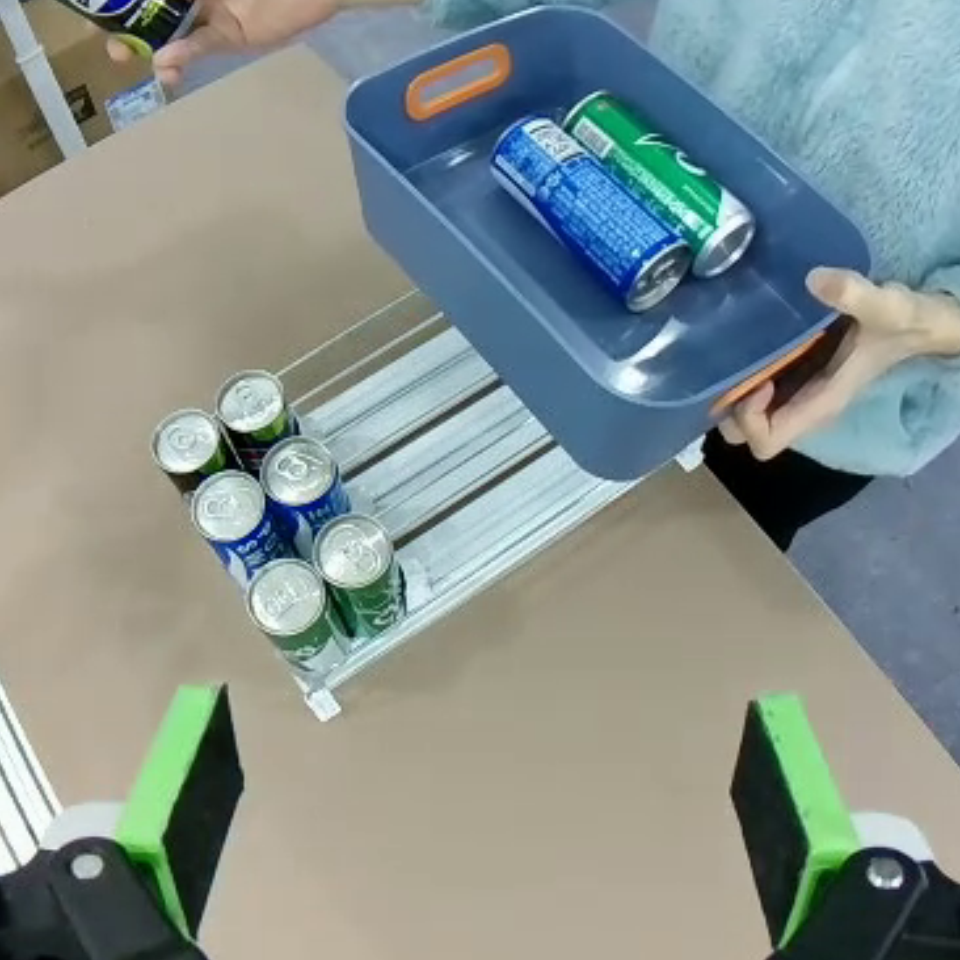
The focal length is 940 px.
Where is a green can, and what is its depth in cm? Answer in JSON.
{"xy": [696, 205], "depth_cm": 52.4}
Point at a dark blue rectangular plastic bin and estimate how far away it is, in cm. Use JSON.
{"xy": [638, 402], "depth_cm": 43.3}
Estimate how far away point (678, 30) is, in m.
0.63
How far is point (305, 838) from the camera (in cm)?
65.6
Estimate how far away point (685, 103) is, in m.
0.55
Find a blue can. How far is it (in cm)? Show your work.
Location: (539, 163)
Edge pixels: (510, 132), (672, 290)
Apparent size = sqrt((672 - 510)^2 + (290 - 132)^2) = 226 px
True size ≈ 13.7 cm
Distance = focal length * true size / apparent size = 940 * 13.7 / 226 = 57.0 cm
